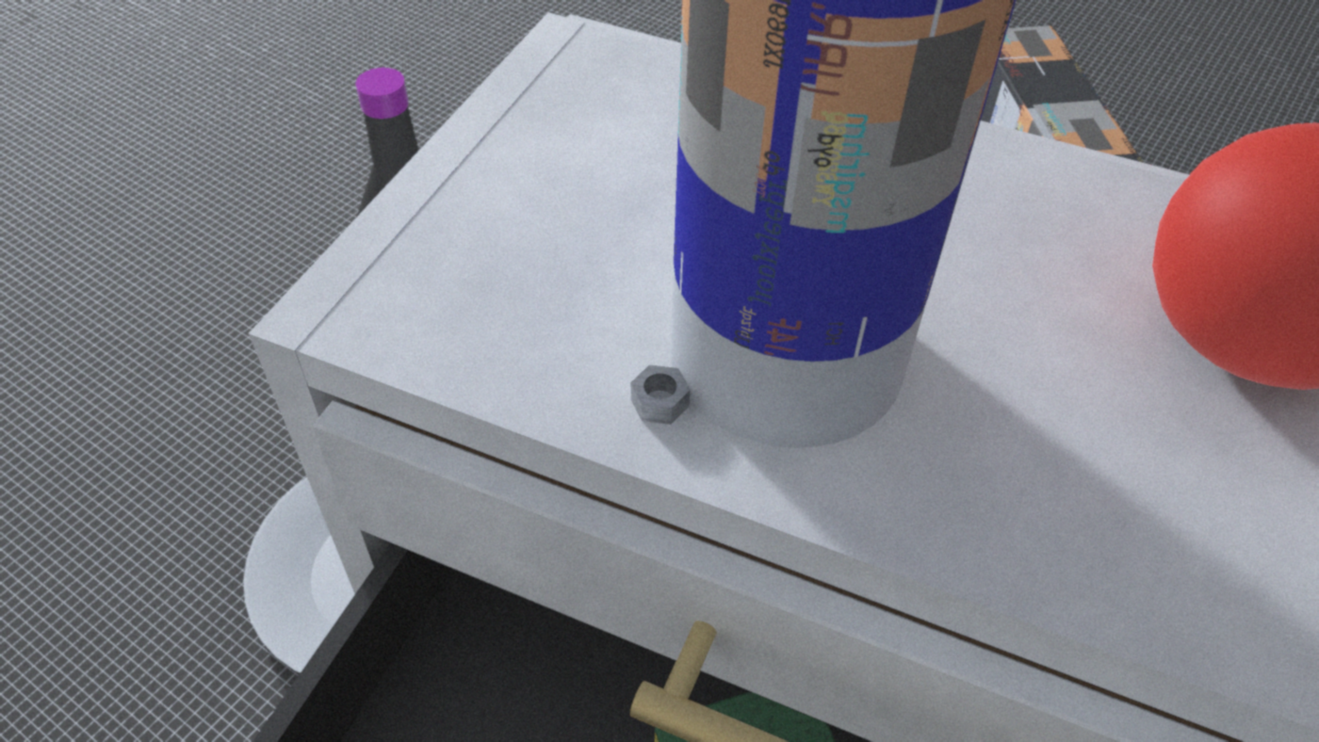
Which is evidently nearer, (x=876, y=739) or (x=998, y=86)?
(x=876, y=739)

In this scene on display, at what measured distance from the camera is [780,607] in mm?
314

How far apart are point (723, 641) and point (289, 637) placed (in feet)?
1.599

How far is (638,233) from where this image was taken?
0.387m

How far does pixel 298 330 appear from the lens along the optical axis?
35.3cm

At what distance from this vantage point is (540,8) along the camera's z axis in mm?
1282

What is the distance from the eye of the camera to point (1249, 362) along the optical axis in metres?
0.318

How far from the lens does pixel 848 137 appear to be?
238mm

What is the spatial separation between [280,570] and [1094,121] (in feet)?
2.036

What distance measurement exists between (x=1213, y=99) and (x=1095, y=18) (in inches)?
7.19

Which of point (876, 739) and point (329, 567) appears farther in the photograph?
point (329, 567)

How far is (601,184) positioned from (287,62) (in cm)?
93.0

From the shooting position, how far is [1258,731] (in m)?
0.282

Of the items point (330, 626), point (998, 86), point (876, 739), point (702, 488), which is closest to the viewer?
point (702, 488)

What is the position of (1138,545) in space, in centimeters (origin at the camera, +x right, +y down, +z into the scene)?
(13.6, 5.0, 30.6)

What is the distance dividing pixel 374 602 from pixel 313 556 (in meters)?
0.400

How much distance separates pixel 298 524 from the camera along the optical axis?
2.616 ft

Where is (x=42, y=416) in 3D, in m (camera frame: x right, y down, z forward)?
(-0.501, 0.037, 0.875)

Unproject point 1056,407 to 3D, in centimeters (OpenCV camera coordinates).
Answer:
(12.5, 1.1, 33.8)

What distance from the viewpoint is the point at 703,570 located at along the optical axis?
0.321 meters

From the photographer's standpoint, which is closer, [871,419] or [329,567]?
[871,419]

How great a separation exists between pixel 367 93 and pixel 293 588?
352 mm

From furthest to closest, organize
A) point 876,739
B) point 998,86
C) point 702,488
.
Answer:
point 998,86
point 876,739
point 702,488
